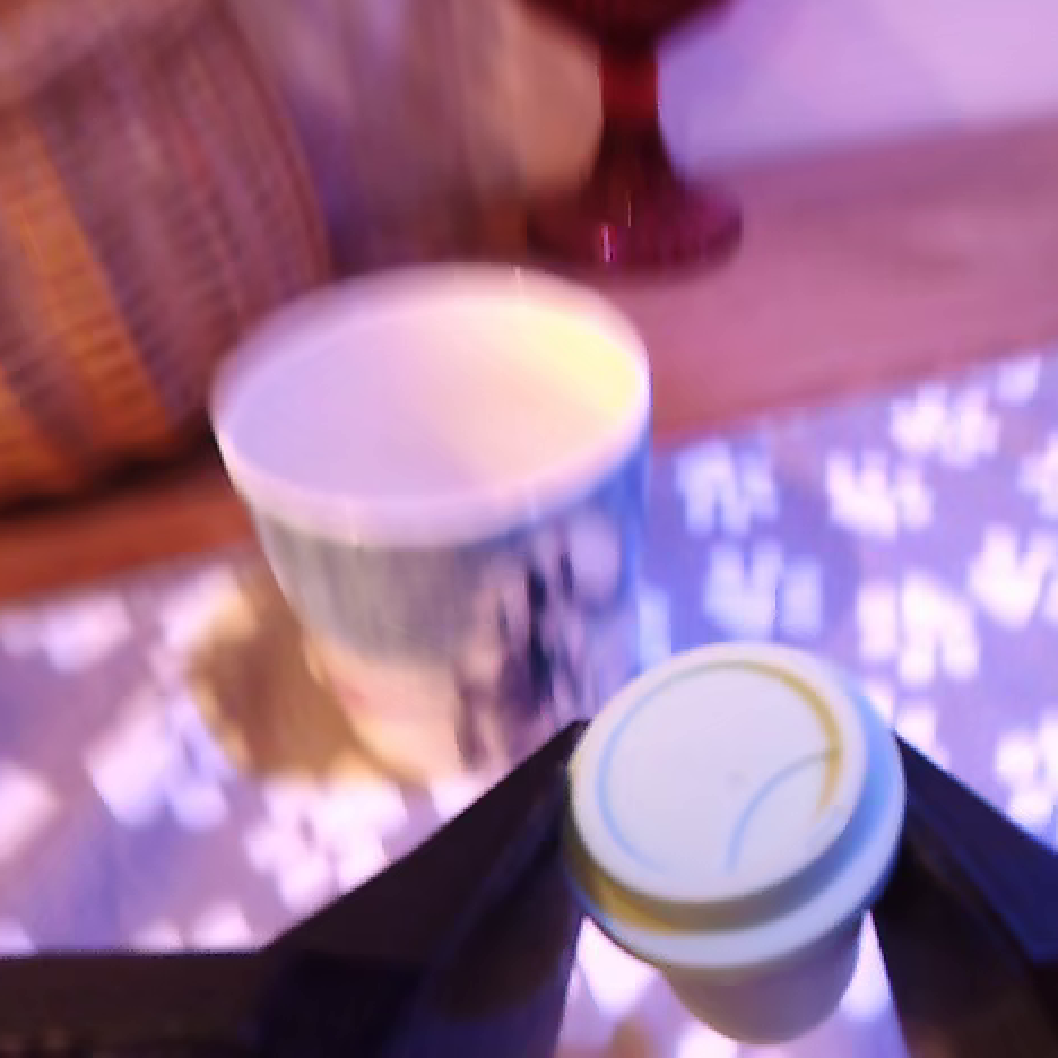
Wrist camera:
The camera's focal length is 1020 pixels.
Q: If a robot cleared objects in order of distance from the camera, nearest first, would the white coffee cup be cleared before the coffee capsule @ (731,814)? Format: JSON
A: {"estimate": "no"}
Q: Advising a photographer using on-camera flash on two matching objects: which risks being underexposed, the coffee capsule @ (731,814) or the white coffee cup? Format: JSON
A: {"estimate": "the white coffee cup"}
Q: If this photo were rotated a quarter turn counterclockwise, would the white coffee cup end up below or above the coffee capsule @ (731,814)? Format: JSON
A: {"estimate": "below"}
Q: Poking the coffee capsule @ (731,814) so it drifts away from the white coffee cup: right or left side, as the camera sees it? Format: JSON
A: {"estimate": "left"}
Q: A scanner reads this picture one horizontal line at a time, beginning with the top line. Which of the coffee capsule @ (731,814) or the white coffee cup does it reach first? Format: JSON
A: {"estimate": "the white coffee cup"}
